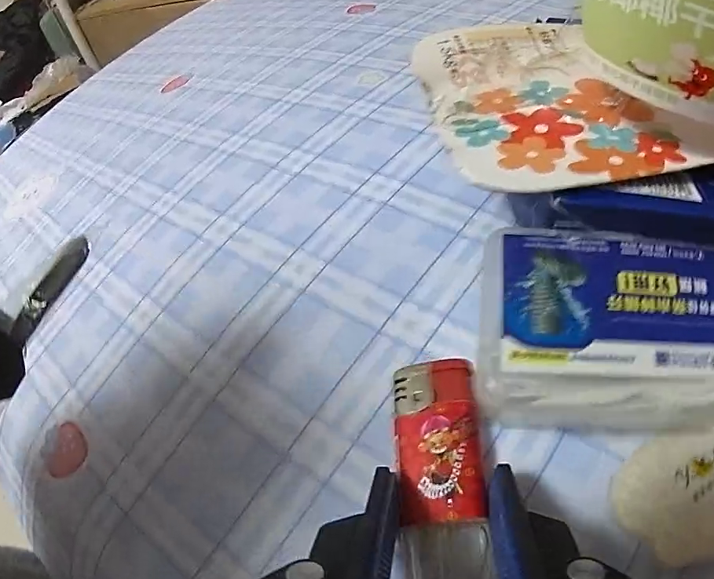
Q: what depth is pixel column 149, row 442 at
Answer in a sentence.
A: The distance between the lens and pixel column 149, row 442 is 0.154 meters.
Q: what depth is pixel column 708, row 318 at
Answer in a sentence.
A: The distance between the lens and pixel column 708, row 318 is 0.104 meters.
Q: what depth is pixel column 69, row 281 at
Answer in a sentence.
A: The distance between the lens and pixel column 69, row 281 is 0.118 meters.
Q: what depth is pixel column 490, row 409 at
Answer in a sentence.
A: The distance between the lens and pixel column 490, row 409 is 0.126 meters.
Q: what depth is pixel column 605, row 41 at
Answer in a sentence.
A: The distance between the lens and pixel column 605, row 41 is 0.116 meters.
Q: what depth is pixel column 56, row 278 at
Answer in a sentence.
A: The distance between the lens and pixel column 56, row 278 is 0.115 meters.
